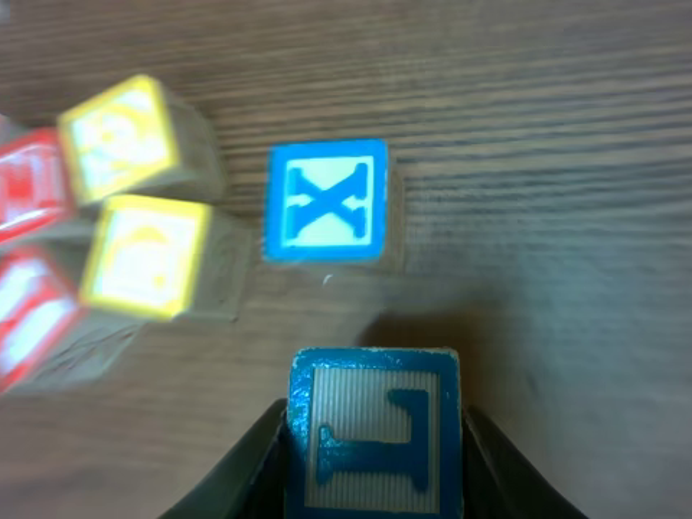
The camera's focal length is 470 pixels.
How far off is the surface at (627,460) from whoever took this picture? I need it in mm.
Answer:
around 114 millimeters
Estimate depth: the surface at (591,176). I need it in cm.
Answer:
around 12.7 centimeters
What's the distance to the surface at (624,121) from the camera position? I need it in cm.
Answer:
around 12.7 centimeters
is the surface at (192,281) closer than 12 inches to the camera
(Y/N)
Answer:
Y
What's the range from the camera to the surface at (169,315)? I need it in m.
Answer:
around 0.121 meters
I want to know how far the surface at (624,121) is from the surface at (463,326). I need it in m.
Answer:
around 0.074 meters
